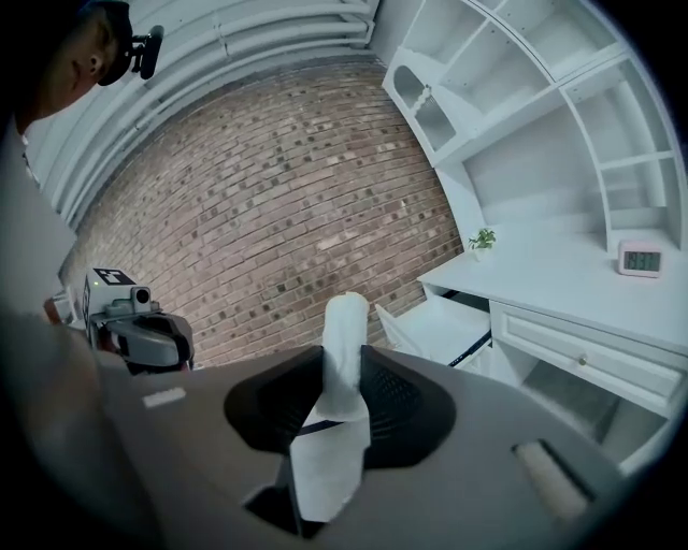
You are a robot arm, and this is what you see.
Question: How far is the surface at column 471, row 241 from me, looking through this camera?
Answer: 60.7 cm

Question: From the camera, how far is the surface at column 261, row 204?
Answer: 74.8 cm

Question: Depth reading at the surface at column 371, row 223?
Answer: 84.6 cm

